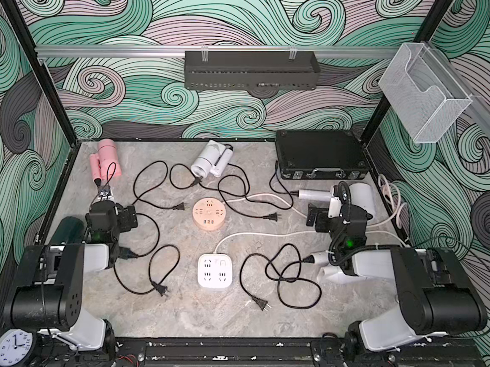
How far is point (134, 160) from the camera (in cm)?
116.7
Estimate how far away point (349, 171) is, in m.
1.062
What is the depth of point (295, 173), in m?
1.064
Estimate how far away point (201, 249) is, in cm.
93.9
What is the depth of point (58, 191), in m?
1.134
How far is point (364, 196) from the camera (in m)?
0.995
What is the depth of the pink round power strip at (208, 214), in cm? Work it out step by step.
Actual size: about 10.7 cm
Opposite edges: (197, 202), (220, 225)
Apparent size = sqrt((220 - 197)^2 + (225 - 202)^2) = 33 px
Focal length: about 310 px
Depth = focal length * actual size / apparent size = 310 * 10.7 / 33 = 100.5 cm
